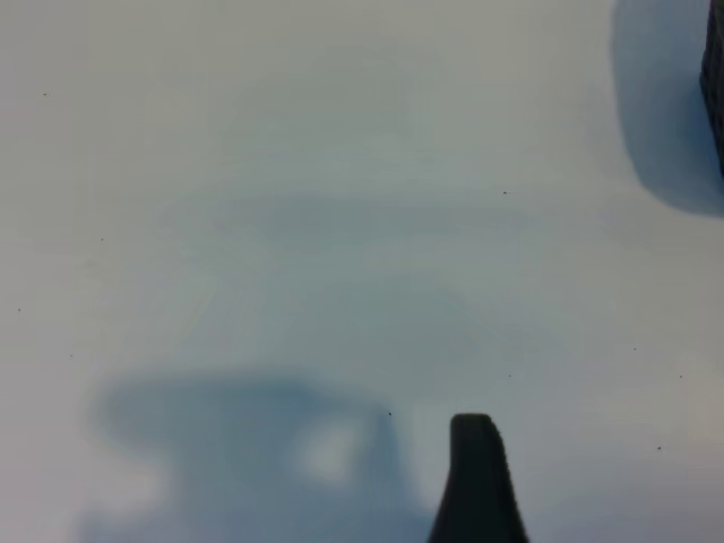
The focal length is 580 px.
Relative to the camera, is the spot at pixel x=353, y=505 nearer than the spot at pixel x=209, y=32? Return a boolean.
True
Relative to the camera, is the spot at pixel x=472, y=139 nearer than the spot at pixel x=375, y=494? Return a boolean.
False
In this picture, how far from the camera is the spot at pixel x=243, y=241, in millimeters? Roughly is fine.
Roughly 347 millimeters from the viewpoint.
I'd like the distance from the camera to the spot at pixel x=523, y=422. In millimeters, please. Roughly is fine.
The depth is 303 millimeters.
